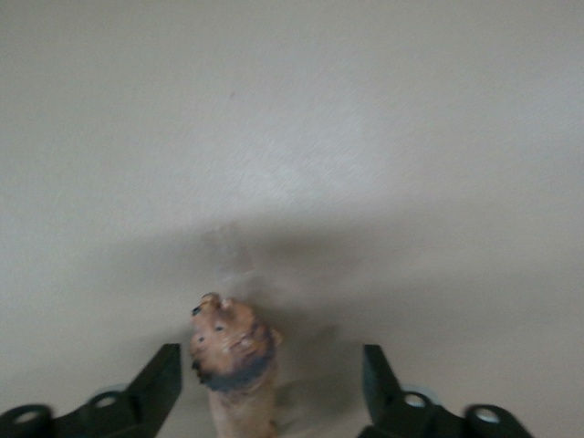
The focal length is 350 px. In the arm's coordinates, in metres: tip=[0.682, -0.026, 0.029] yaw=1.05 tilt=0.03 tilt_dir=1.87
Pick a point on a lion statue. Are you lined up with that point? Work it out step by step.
Lion statue: pixel (234, 360)
Where the gripper would land: (272, 356)
Gap right in the picture ≈ -0.013 m
Gap up in the picture ≈ 0.011 m
Picture right, in the arm's axes = (cos(yaw), sin(yaw)) = (cos(1.05), sin(1.05)) = (0.498, 0.867)
Picture up, in the arm's axes = (-sin(yaw), cos(yaw)) = (-0.867, 0.498)
Move = gap right * picture right + gap up * picture up = -0.013 * (0.498, 0.867) + 0.011 * (-0.867, 0.498) = (-0.016, -0.006) m
Goal = tip + move = (0.682, -0.026) + (-0.016, -0.006) = (0.666, -0.032) m
Distance to move = sqrt((-0.016)^2 + (-0.006)^2) = 0.017 m
Lined up (within 0.02 m)? 0.017 < 0.02, so yes
